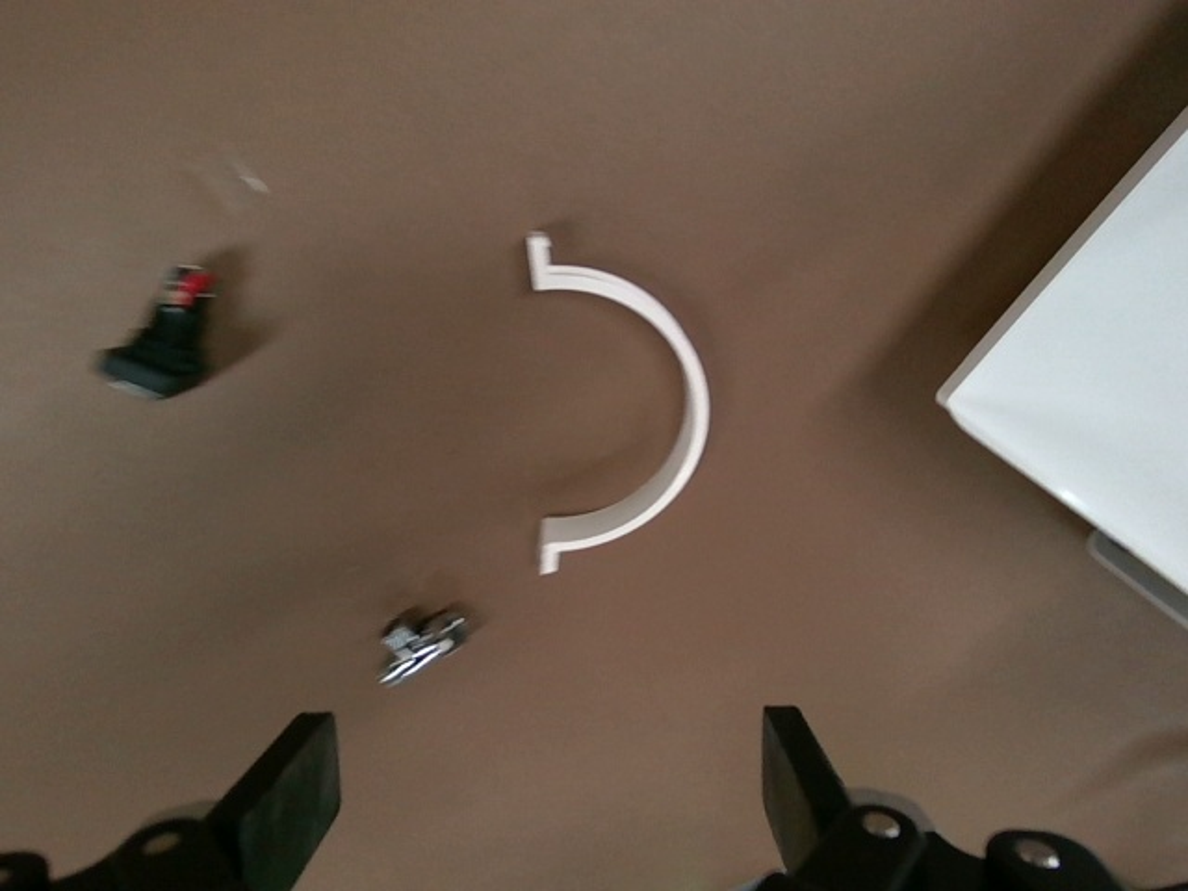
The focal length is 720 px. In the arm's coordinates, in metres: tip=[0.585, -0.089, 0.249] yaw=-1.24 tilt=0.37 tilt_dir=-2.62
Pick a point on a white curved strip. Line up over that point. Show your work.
White curved strip: at (563, 533)
Spot straight below the gripper: (545, 364)
Gap right in the picture: about 0.006 m
Gap up in the picture: about -0.099 m
Picture right, in the arm's axes = (cos(yaw), sin(yaw)) = (cos(-1.24), sin(-1.24)) = (0.325, -0.946)
Picture up, in the arm's axes = (-sin(yaw), cos(yaw)) = (0.946, 0.325)
Move = gap right * picture right + gap up * picture up = 0.006 * (0.325, -0.946) + (-0.099) * (0.946, 0.325) = (-0.092, -0.038) m
Target = tip + move = (0.585, -0.089) + (-0.092, -0.038) = (0.493, -0.127) m
Length of the move = sqrt((-0.092)^2 + (-0.038)^2) = 0.100 m
Lined up before the move (within 0.02 m)? 0.100 >= 0.02, so no
